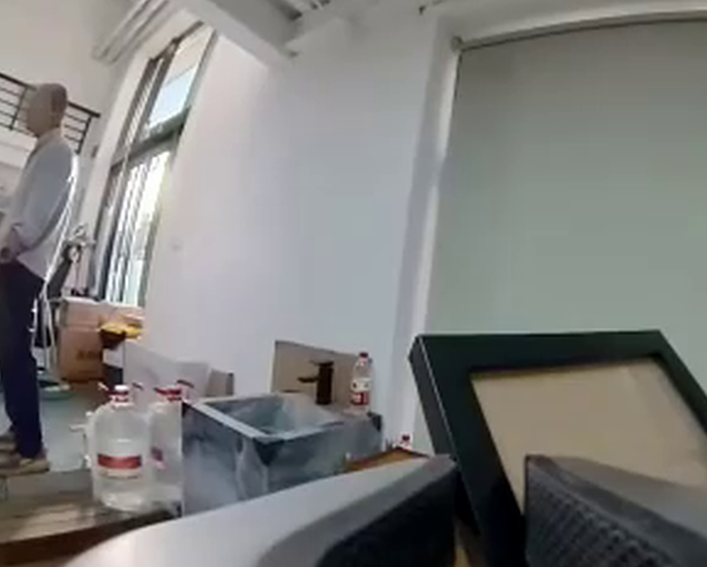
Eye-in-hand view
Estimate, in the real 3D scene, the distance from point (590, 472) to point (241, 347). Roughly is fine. 2.2 meters.
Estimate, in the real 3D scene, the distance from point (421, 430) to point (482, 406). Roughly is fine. 1.5 meters.
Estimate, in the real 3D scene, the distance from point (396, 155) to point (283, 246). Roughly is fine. 0.8 meters.
